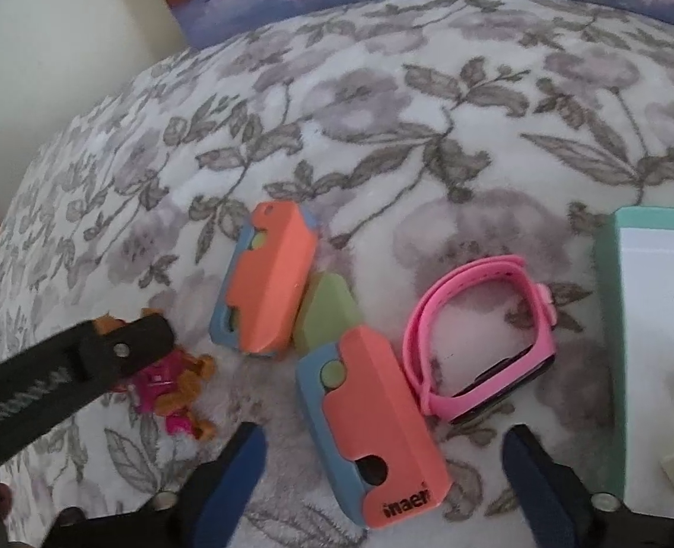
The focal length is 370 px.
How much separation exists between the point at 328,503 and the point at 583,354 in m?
0.119

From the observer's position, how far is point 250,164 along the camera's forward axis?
0.216 m

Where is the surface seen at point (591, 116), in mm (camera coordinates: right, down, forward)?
(135, -94, 153)

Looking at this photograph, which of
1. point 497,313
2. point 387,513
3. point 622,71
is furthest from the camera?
point 622,71

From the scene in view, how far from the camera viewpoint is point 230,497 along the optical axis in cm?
7.9

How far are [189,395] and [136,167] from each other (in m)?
0.230

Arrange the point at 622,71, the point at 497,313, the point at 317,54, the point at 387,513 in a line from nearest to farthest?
the point at 387,513 < the point at 497,313 < the point at 622,71 < the point at 317,54

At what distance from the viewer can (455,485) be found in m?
0.113

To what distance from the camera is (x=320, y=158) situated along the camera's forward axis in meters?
0.197

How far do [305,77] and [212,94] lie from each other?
3.75 inches

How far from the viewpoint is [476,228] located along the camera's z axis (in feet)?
0.492

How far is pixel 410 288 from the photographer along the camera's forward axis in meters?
0.150

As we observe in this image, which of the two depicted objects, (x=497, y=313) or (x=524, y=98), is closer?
(x=497, y=313)

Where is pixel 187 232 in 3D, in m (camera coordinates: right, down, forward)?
(-0.093, -0.028, 0.214)

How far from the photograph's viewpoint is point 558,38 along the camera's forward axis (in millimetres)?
185

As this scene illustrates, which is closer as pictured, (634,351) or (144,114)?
(634,351)

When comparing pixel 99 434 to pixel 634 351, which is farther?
pixel 99 434

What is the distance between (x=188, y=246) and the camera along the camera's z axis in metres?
0.209

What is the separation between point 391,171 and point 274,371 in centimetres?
11.1

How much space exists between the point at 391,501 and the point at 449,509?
0.094 feet

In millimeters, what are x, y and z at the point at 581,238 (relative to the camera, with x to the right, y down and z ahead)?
(104, -19, 132)

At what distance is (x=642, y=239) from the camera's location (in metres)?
0.111

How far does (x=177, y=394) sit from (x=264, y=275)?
0.215 feet
